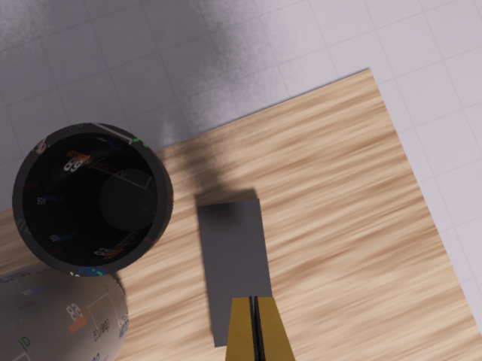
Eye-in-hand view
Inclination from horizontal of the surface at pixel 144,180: 0°
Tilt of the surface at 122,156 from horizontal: 78°
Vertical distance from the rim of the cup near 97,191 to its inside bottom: 6 centimeters
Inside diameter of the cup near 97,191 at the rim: 5 centimeters
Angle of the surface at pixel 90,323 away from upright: 0°
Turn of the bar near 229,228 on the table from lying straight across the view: 82°
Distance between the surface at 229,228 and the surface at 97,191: 7 centimeters
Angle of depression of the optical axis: 87°
